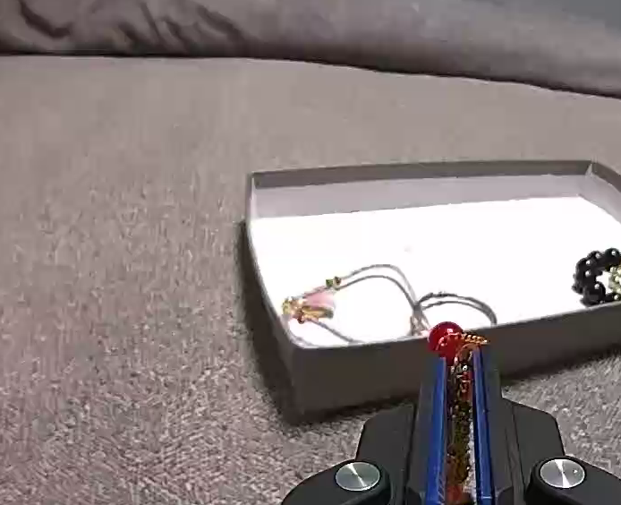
Input: does the spot at pixel x=582, y=383 exceed 400 millimetres in distance from the camera
Write 1 for yes and 0 for no.
Output: 0
Input: What depth would a depth sensor at the camera report for the spot at pixel x=136, y=429? No need to be exact. Don't use digits.
Output: two hundred twenty-three millimetres
Input: How far off is the spot at pixel x=214, y=331 from whoever took this picture? No need to be exact. Don't use digits.
Output: two hundred eighty-two millimetres
Input: Guess how far the spot at pixel x=37, y=286 is from the lens. No need to be exact. Don't use digits.
Output: three hundred two millimetres
